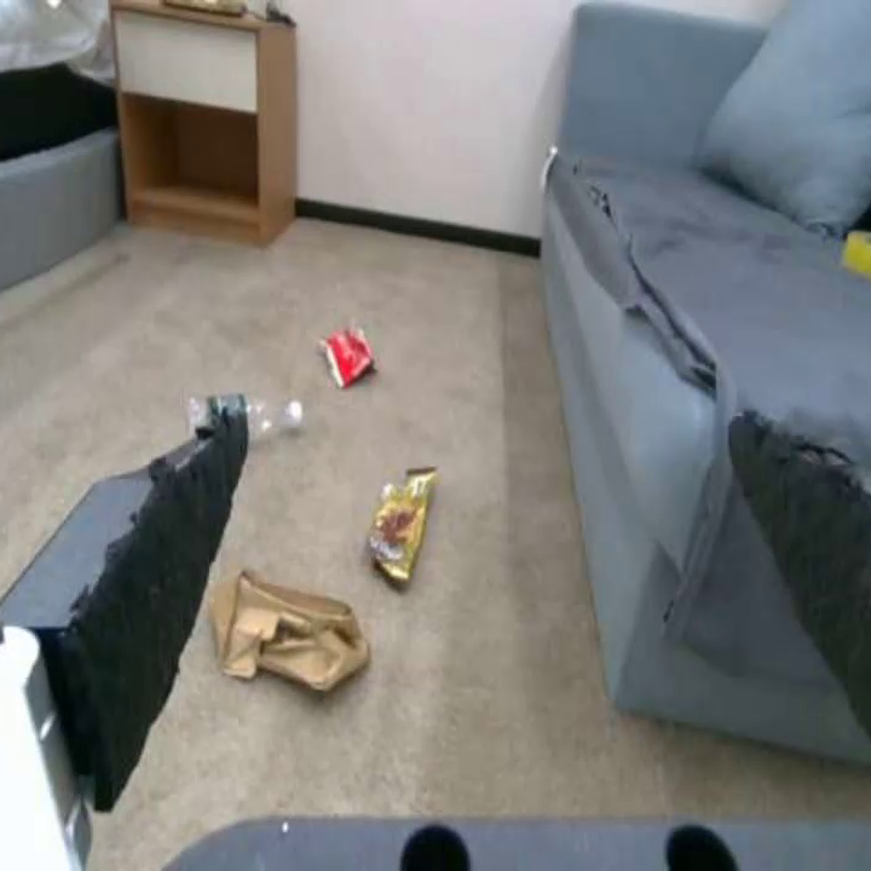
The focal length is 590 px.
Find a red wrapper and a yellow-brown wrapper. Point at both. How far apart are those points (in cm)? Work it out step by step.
Red wrapper: at (349, 355), depth ≈ 119.4 cm
Yellow-brown wrapper: at (402, 523), depth ≈ 84.4 cm
Difference in the image plane ≈ 25.4 cm
Depth difference = 119.4 - 84.4 = 35.0 cm
Total distance = sqrt(difference in the image plane^2 + depth difference^2) = sqrt(25.4^2 + 35.0^2) = 43.2 cm
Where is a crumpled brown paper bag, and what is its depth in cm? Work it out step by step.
Pixel: (283, 628)
Edge pixels: (210, 613), (364, 665)
Apparent span = sqrt((364 - 210)^2 + (665 - 613)^2) = 163 px
Real span ≈ 17.7 cm
Depth = focal length * real span / apparent span = 590 * 17.7 / 163 = 64.1 cm
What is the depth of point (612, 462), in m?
0.716
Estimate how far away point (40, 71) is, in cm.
136.3
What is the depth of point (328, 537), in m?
0.824
